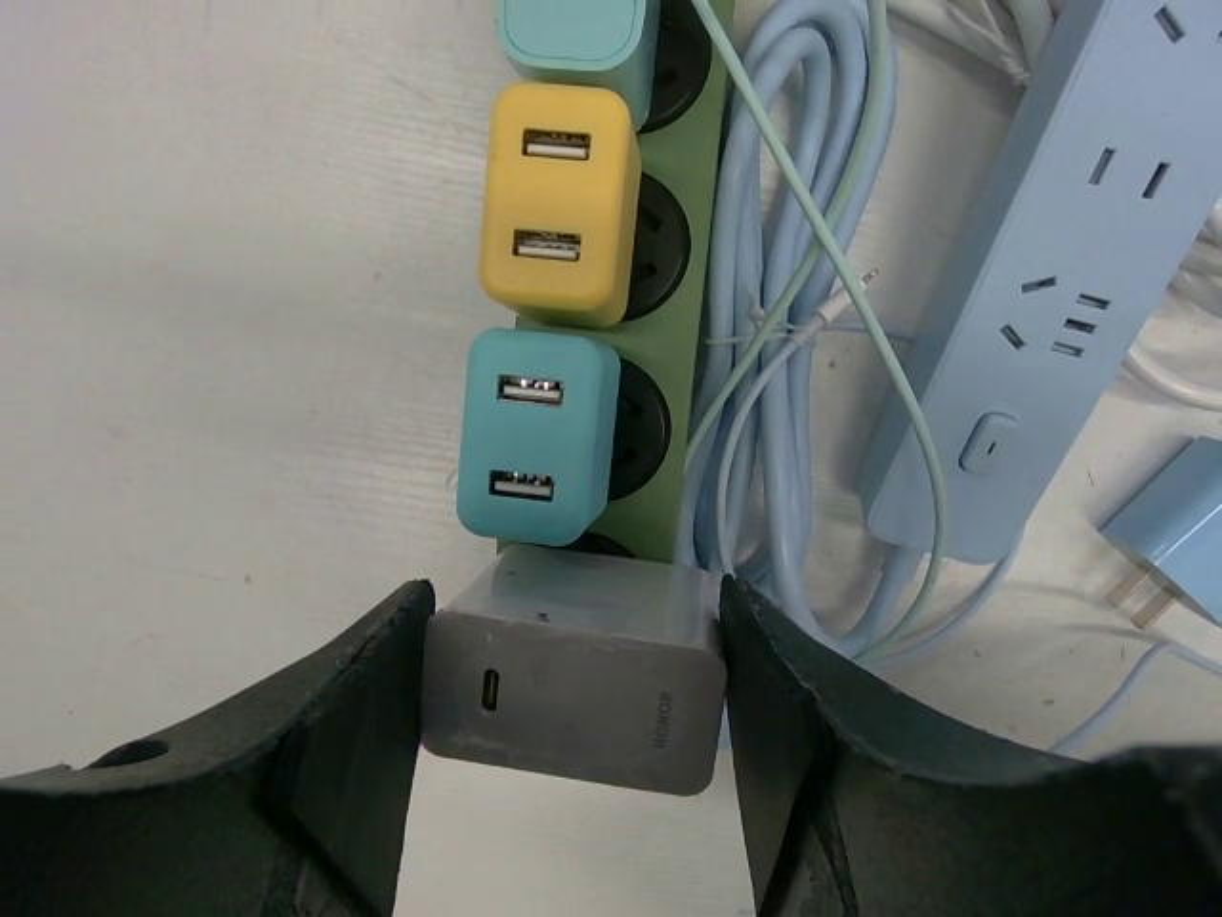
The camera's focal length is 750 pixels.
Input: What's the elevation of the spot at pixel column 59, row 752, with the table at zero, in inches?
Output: 0.0
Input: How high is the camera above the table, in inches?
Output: 9.0
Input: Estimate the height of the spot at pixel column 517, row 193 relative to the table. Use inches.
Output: 3.3
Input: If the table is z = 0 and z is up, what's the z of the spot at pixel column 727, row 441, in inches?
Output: 0.7
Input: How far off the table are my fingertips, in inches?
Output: 3.6
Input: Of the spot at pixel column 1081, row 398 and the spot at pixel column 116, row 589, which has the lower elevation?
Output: spot at pixel column 116, row 589
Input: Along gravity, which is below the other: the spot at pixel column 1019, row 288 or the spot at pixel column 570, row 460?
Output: spot at pixel column 1019, row 288
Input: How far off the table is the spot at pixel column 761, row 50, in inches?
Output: 0.7
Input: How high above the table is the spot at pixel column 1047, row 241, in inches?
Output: 1.9
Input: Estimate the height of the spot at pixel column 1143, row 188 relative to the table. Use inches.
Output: 2.1
